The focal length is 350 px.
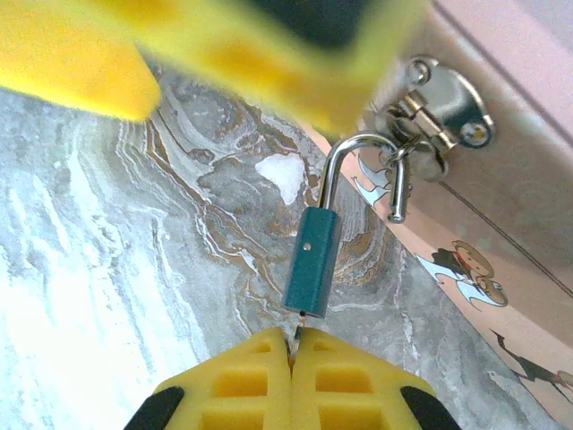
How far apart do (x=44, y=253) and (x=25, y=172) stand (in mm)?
34

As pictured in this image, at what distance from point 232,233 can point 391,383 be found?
0.282ft

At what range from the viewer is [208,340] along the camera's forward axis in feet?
0.42

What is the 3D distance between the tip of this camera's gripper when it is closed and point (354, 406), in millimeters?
36

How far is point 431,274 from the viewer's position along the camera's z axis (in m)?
0.14

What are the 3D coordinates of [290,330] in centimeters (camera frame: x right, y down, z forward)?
(0.1, 4.3, 13.0)

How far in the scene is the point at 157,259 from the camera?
0.13 m

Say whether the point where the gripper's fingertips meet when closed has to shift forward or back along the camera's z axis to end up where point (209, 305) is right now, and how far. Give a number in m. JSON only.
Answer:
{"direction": "forward", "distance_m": 0.036}

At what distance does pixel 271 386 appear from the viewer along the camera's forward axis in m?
0.06

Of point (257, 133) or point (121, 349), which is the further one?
point (257, 133)

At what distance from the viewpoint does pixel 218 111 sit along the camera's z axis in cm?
14.7

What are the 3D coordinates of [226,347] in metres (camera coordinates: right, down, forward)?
(-0.023, 0.048, 0.127)

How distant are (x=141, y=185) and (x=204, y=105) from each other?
43 millimetres

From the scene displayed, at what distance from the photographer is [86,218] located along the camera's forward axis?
0.438 feet

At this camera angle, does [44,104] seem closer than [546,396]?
No

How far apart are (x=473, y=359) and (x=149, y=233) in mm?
132

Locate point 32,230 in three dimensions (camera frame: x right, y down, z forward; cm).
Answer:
(-9.7, 0.6, 13.1)

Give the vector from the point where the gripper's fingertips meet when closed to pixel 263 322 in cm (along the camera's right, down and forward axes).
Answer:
(-1.0, 0.4, 3.6)

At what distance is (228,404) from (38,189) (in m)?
0.12

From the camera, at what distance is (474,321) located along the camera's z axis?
0.420 feet

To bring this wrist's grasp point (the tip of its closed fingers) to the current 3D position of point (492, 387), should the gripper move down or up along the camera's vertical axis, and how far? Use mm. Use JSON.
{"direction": "down", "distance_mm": 29}

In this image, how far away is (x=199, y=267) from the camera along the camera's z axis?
132 millimetres

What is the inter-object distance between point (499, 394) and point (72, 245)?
6.67 inches

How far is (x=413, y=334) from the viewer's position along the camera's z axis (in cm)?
13.2
